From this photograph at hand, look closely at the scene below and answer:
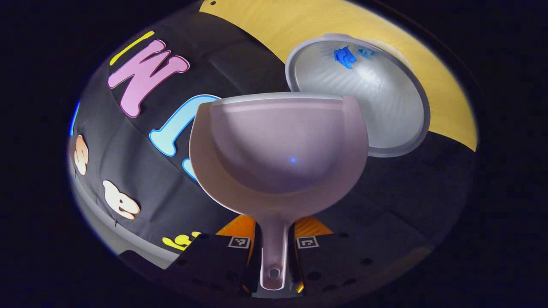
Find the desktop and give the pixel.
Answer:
(445, 85)

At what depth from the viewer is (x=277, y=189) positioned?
0.449 ft

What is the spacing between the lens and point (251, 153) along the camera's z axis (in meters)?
0.14

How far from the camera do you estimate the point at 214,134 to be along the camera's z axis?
0.14 m

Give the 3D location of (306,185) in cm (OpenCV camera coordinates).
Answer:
(3.4, 3.4, 13.4)

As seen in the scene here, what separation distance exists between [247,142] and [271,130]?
28 millimetres

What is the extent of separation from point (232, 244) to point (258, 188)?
0.264 feet

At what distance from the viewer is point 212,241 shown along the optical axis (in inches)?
2.46

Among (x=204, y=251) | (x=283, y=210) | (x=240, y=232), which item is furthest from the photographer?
(x=283, y=210)

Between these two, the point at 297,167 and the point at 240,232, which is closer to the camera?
the point at 240,232

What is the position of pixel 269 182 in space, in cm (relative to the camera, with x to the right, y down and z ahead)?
(-0.4, 3.1, 14.0)

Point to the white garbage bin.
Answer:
[381, 111]

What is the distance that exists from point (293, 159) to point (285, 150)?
0.01 m

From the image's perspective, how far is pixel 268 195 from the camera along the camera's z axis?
0.441 feet

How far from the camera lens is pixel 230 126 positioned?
0.14 m

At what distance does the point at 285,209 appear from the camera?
0.361 feet

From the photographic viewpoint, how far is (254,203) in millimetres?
121

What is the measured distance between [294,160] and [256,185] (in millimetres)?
50

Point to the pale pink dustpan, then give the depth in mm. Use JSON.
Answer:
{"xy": [278, 149], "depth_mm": 139}

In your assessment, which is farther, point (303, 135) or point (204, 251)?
point (303, 135)
